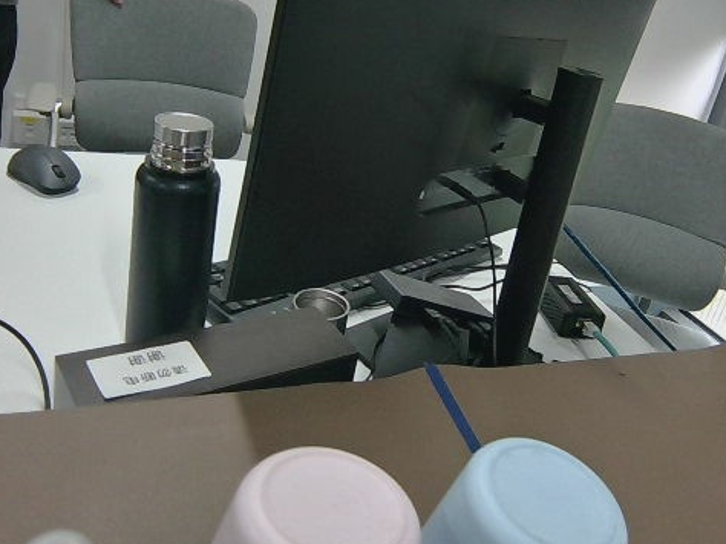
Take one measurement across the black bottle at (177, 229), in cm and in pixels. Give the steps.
True size ≈ 6.7 cm
Edge pixels: (132, 226), (213, 232)
Size in the image = sqrt((213 - 132)^2 + (232 - 226)^2) = 81 px
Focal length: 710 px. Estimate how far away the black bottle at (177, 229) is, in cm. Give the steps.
Depth = focal length * true size / size in the image = 710 * 6.7 / 81 = 58.7 cm
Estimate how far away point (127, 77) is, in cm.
177.9
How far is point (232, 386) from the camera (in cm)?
54.7
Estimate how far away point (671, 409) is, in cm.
58.1
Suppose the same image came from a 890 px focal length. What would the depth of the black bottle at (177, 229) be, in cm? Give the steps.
Depth = focal length * true size / size in the image = 890 * 6.7 / 81 = 73.6 cm
